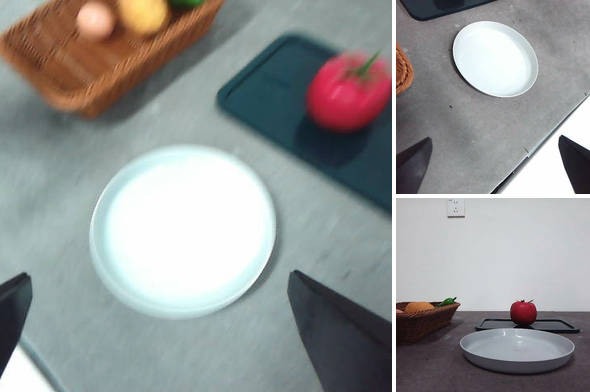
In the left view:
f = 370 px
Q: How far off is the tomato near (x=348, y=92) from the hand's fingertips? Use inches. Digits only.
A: 12.8
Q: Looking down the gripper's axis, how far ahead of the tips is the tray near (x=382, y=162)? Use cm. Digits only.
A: 26.6
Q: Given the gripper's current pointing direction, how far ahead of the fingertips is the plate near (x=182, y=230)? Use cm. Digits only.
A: 24.1
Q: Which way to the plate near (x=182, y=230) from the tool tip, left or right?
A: right
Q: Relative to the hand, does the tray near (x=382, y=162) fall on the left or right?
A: right
